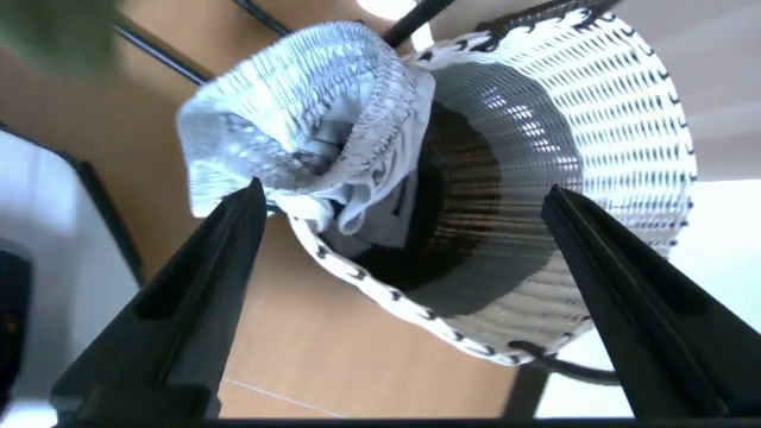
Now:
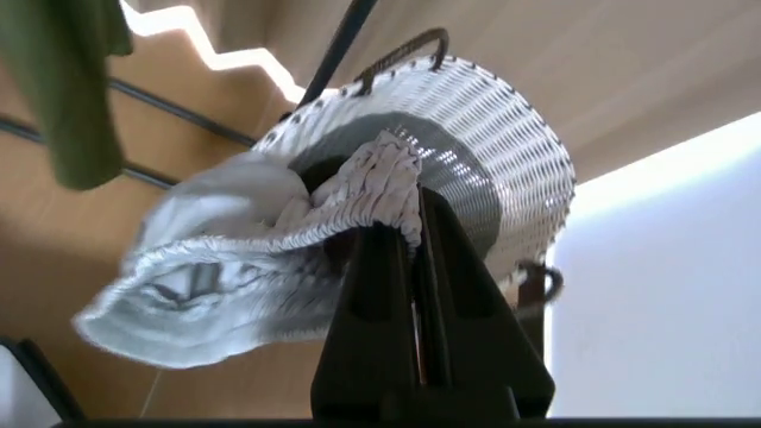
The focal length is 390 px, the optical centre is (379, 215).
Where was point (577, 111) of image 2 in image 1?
[709, 104]
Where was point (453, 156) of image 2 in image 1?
[544, 129]
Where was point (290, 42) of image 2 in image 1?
out of view
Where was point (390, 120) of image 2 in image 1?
[486, 72]
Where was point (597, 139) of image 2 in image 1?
[714, 142]
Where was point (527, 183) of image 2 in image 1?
[626, 189]
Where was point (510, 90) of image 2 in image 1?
[662, 75]
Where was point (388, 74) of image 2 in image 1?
[527, 28]
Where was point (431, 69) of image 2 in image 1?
[574, 26]
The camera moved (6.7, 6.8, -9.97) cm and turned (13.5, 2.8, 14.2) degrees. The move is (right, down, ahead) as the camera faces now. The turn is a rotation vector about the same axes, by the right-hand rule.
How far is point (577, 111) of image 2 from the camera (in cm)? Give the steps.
Same point in image 1: (709, 104)
Lens distortion: small
Corrected for the turn = (709, 104) rotated by (-13.5, -2.8, -14.2) degrees = (638, 133)
Shift in x = 638 - 577 = 61 px
Pixels from centre = 638 - 379 = 259 px
Depth = (focal length * move right - pixels from centre * move ahead) / shift = (390 * 6.7 - 259 * (-9.97)) / 61 = (2613 - (-2582.23)) / 61 = 5195.23 / 61 = 85.2 cm
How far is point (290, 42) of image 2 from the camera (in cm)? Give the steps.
Same point in image 1: out of view, so can't triangulate
Depth: about 81.8 cm
